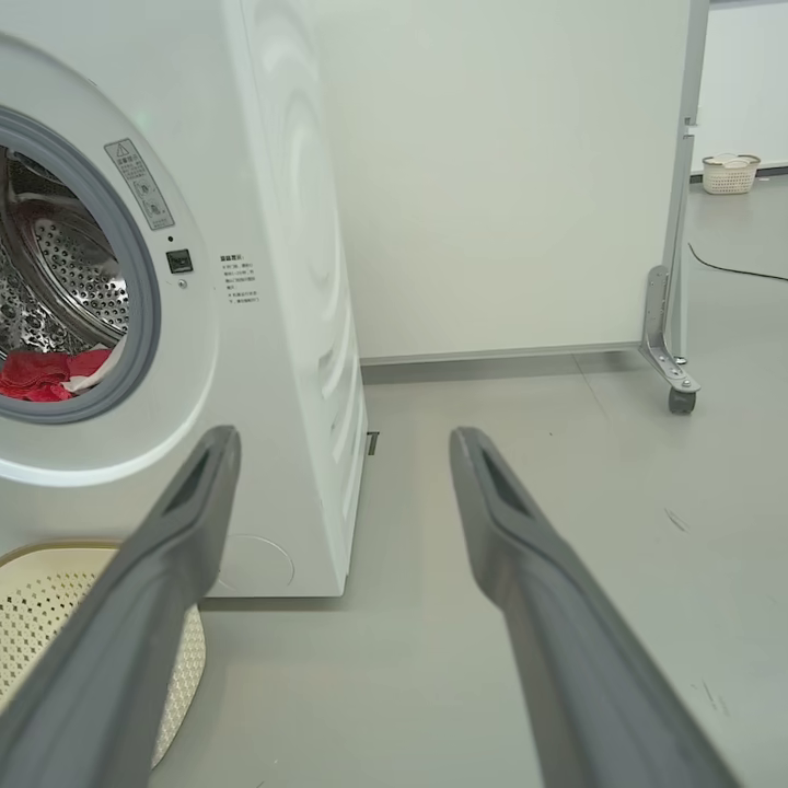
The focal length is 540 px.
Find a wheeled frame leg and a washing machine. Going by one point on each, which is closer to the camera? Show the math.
Wheeled frame leg: pixel (657, 354), depth ≈ 105.0 cm
Washing machine: pixel (64, 151), depth ≈ 45.5 cm
Comparison: 45.5 < 105.0
Closer: washing machine
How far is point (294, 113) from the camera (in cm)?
56.9
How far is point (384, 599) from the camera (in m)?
0.706
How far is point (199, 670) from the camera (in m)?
0.605
